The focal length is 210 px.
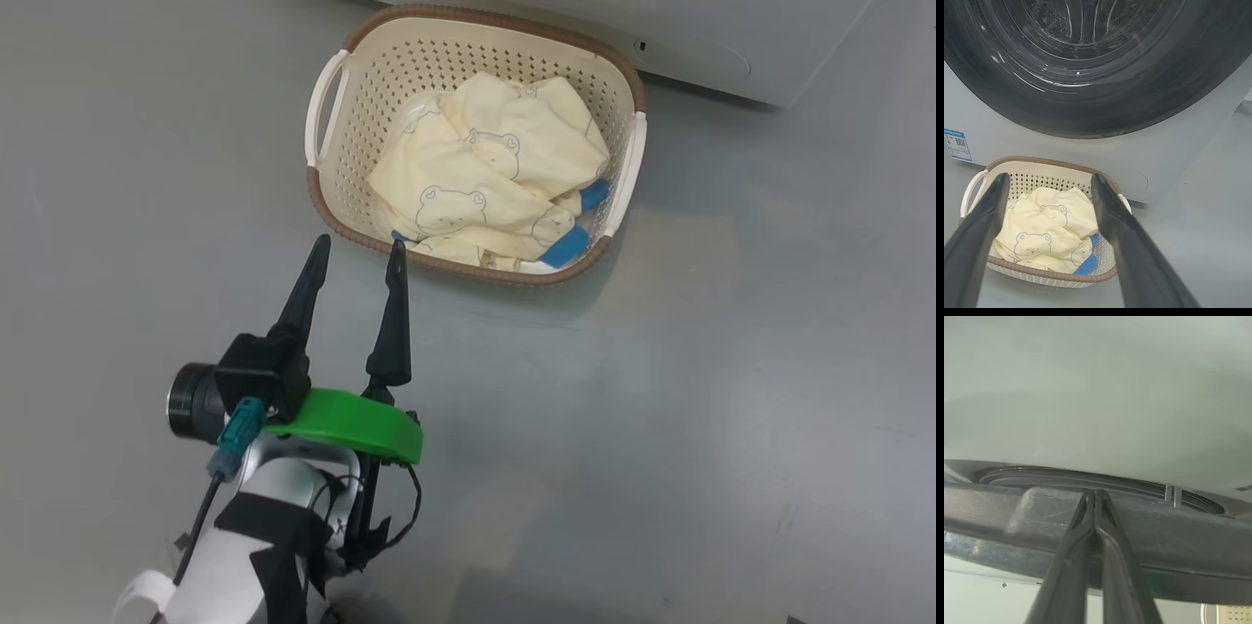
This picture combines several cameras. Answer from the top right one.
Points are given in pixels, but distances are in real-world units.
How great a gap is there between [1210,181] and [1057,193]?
1.710 ft

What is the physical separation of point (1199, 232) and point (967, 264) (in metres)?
0.634

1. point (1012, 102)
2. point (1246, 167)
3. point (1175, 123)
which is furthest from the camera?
point (1246, 167)

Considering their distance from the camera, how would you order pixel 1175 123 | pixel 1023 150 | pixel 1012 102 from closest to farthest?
pixel 1012 102, pixel 1175 123, pixel 1023 150

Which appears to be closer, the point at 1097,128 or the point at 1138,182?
the point at 1097,128

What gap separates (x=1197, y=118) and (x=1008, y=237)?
15.56 inches

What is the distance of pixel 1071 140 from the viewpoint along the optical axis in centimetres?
44.8

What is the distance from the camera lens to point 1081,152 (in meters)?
0.470

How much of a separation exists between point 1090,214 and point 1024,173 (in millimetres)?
172

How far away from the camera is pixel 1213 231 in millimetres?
614

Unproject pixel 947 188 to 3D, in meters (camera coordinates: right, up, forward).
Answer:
(-0.393, -0.095, 0.489)

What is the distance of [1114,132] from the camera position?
376 millimetres

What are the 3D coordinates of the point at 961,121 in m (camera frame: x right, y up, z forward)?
(-0.310, 0.074, 0.429)

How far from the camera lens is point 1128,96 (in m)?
0.341

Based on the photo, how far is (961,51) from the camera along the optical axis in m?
0.301

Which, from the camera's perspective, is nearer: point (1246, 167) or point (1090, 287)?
point (1090, 287)

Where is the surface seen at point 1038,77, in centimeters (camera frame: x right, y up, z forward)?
(-10.2, 13.4, 35.2)

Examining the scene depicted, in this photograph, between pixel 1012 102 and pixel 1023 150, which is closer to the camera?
pixel 1012 102

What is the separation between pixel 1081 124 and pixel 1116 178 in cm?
19.7

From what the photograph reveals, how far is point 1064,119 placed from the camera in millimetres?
369

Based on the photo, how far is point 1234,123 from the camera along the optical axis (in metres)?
1.044

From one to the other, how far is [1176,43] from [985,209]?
31.4 centimetres

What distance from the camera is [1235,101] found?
1.237 ft
